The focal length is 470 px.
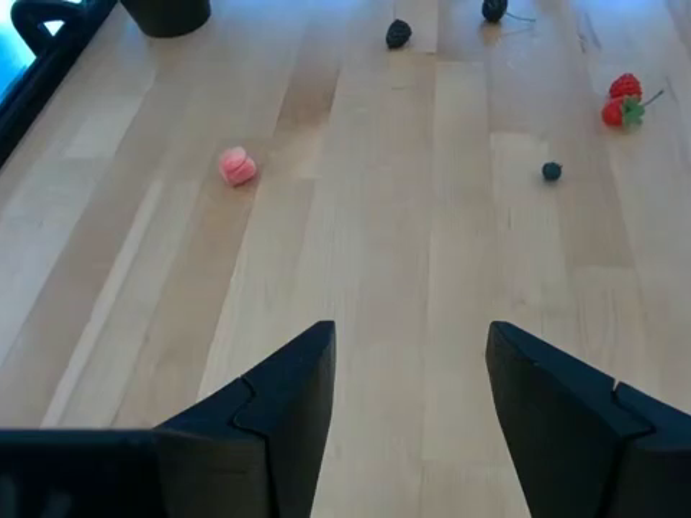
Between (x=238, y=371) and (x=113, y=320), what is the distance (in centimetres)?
10.3

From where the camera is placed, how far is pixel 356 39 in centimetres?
48.8

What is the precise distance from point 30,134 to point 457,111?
40.1 cm

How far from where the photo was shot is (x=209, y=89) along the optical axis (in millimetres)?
467

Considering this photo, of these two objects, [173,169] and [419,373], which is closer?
[419,373]

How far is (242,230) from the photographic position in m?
0.365

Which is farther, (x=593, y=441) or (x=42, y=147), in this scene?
(x=42, y=147)

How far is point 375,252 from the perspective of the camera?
34.0 cm

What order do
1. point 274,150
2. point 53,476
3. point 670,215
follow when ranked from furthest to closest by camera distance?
1. point 274,150
2. point 670,215
3. point 53,476

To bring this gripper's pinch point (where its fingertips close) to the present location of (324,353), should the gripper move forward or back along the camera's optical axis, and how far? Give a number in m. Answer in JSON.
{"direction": "back", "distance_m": 0.020}

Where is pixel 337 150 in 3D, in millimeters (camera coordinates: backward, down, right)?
(-402, -93, -6)

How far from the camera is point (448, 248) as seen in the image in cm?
33.5

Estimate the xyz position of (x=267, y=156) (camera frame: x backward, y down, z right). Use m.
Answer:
(-0.407, -0.089, -0.067)

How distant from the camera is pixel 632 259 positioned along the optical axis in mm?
313

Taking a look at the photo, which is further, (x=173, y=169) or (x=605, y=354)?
(x=173, y=169)

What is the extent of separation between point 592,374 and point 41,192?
0.459 metres

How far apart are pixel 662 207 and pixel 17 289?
48.5 centimetres

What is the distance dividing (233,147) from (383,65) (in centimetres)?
17.0

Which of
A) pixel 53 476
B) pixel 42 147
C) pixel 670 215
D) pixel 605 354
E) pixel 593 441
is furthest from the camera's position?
pixel 42 147

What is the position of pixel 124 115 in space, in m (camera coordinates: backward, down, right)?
(-0.459, -0.137, -0.211)

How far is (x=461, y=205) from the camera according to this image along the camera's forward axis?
0.355 m

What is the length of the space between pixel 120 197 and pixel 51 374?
15.2 centimetres

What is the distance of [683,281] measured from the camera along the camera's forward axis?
0.983ft

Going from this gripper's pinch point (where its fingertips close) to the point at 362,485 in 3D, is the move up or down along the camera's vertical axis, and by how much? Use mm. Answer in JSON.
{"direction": "down", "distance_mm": 106}

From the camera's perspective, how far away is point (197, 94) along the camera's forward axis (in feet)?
1.524

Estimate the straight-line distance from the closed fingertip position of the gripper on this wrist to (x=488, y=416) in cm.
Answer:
18.9

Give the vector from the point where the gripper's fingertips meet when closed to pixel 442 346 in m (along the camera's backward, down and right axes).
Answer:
(-0.187, 0.036, 0.046)
